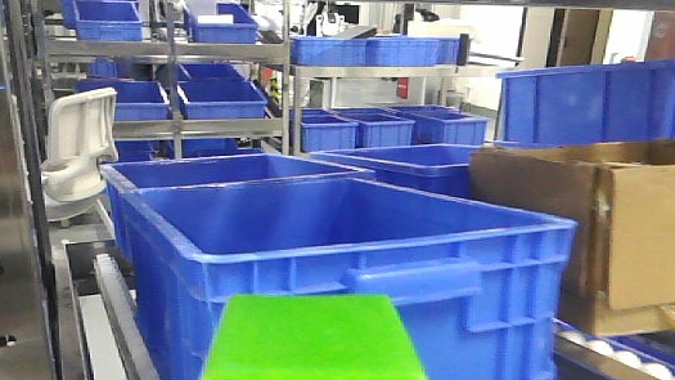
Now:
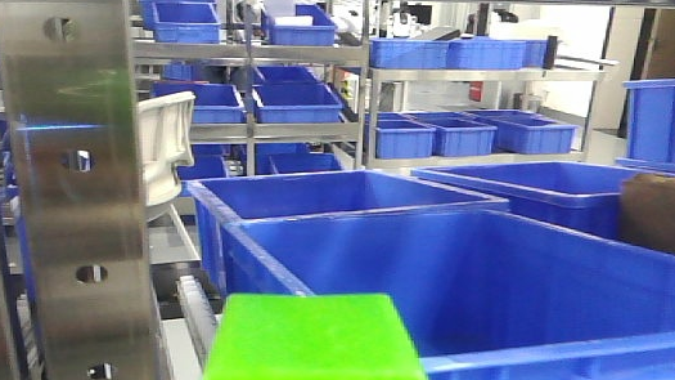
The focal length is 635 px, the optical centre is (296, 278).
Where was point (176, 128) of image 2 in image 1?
[99, 123]
